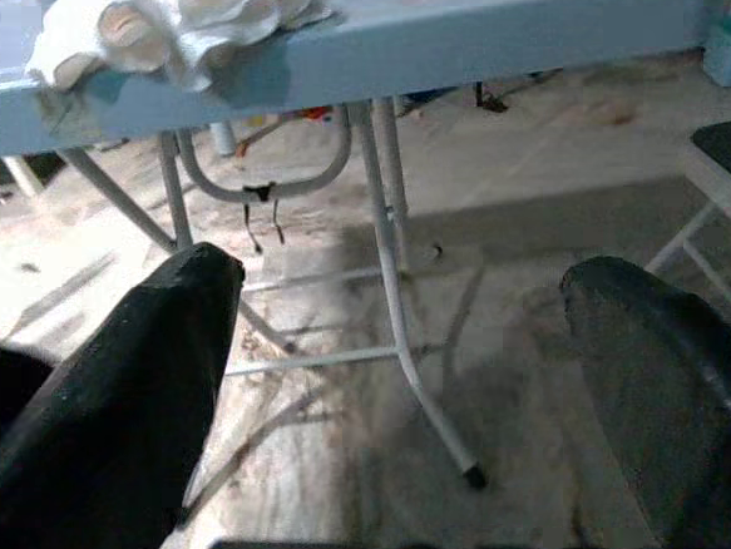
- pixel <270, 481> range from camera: 86 centimetres.
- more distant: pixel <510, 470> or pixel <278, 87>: Pixel <510, 470>.
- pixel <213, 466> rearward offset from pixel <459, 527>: 13 centimetres.
